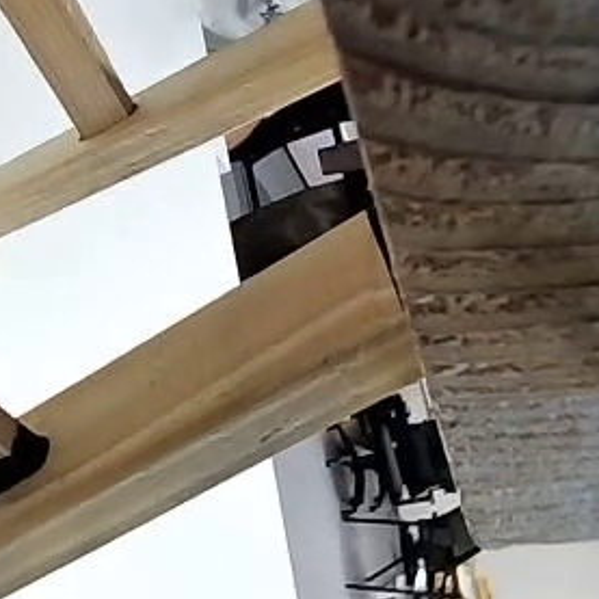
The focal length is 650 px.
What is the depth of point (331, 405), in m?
0.119
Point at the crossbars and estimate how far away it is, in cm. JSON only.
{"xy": [189, 392], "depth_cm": 12.5}
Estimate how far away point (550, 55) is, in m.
0.056
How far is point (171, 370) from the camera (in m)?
0.131
